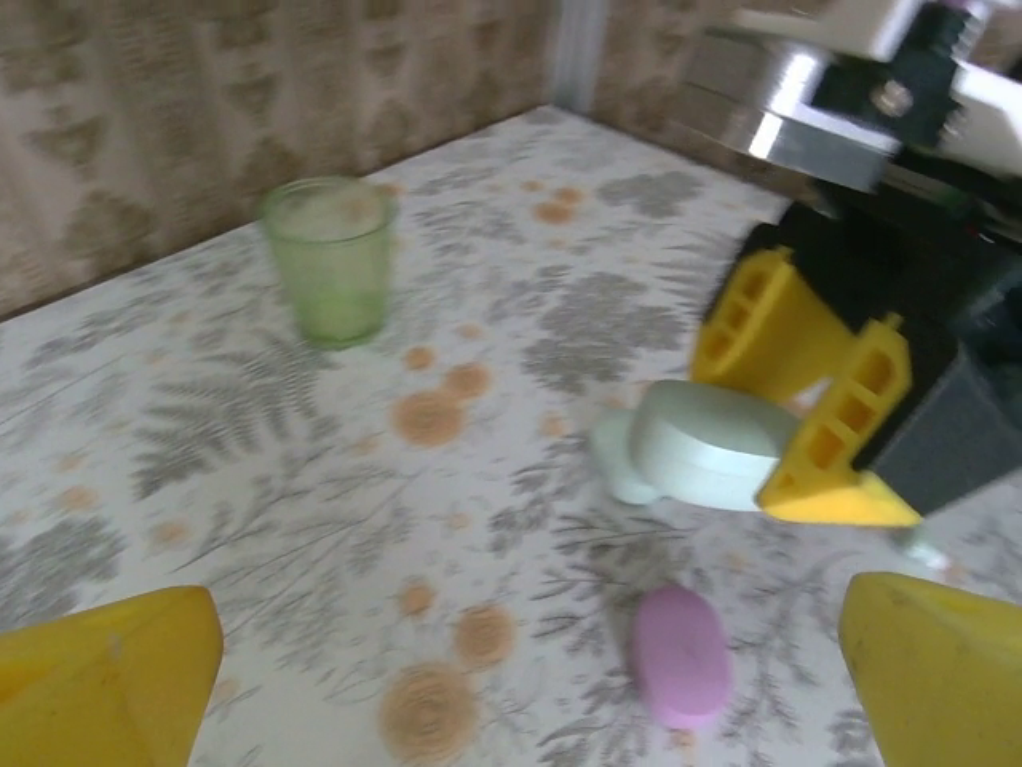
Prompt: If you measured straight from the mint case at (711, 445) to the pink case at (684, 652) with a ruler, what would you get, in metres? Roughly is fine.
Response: 0.14 m.

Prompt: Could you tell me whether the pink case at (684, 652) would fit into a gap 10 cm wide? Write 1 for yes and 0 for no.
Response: 1

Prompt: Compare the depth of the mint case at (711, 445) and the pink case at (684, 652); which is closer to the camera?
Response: The mint case.

